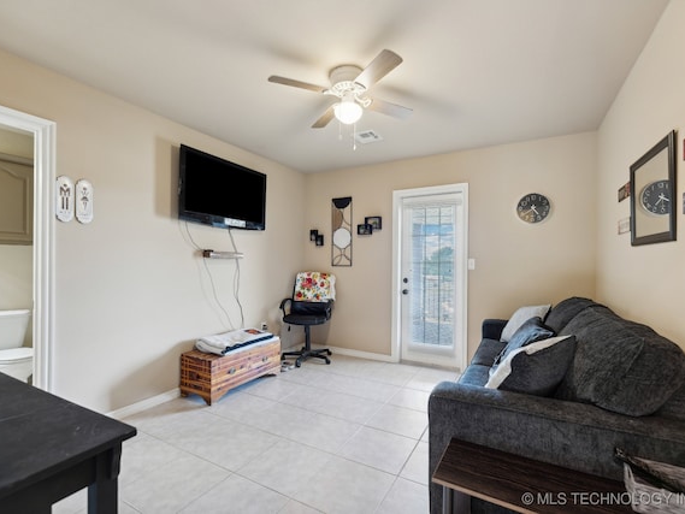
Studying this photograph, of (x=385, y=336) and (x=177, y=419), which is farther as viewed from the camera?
(x=385, y=336)

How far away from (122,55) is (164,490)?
2549 mm

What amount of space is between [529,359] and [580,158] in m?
2.58

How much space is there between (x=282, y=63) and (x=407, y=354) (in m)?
3.30

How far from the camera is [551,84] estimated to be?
7.11 ft

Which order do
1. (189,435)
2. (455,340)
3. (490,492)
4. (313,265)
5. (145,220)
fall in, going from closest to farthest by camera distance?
1. (490,492)
2. (189,435)
3. (145,220)
4. (455,340)
5. (313,265)

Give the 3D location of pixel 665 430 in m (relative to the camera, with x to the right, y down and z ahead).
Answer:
(1.10, 0.59, 1.03)

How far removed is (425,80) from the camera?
7.10 ft

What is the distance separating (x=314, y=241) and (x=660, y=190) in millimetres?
3560

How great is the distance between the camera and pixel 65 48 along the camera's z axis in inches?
77.6

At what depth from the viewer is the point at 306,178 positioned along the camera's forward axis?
460 cm

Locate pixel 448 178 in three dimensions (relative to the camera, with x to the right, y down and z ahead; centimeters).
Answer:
(123, -90, 360)

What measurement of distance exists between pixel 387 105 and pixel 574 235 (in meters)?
2.26

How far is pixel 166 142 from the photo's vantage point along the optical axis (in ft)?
9.50

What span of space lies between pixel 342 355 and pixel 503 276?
7.31 ft

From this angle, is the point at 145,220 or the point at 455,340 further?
the point at 455,340

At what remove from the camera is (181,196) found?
2924 mm

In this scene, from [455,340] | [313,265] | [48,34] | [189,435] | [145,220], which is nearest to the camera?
[48,34]

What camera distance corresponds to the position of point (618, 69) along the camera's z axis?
1.96 metres

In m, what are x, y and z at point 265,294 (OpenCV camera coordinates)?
(-0.94, 0.46, 3.95)

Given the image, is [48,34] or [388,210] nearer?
[48,34]

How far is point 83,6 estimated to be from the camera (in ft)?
5.36

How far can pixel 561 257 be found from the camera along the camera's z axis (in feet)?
9.95
